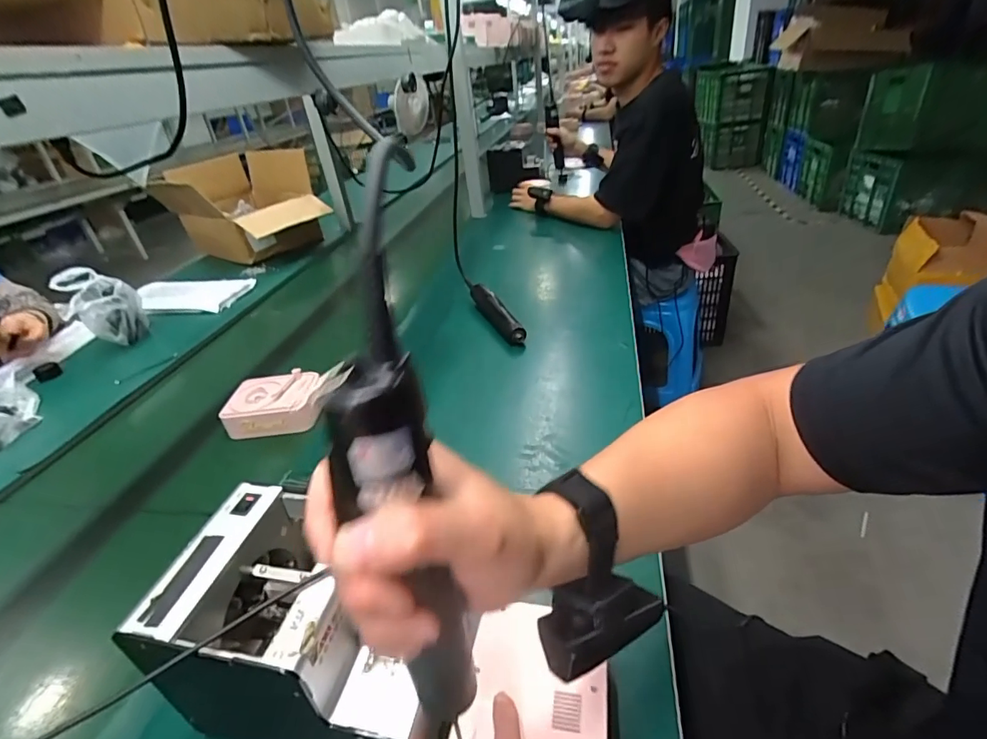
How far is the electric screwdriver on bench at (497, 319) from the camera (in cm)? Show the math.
Endpoints: (471, 285), (523, 345)
Physical size ≈ 14.7 cm
Size in the image = √((523 − 471)² + (345 − 285)²) = 79 px
Focal length ≈ 480 px
Distance from the camera = focal length × physical size / size in the image = 480 × 14.7 / 79 = 89.3 cm
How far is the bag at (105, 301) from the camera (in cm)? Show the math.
Endpoints: (55, 273), (146, 335)
Physical size ≈ 22.5 cm
Size in the image = √((146 − 55)² + (335 − 273)²) = 110 px
Distance from the camera = focal length × physical size / size in the image = 480 × 22.5 / 110 = 98.2 cm
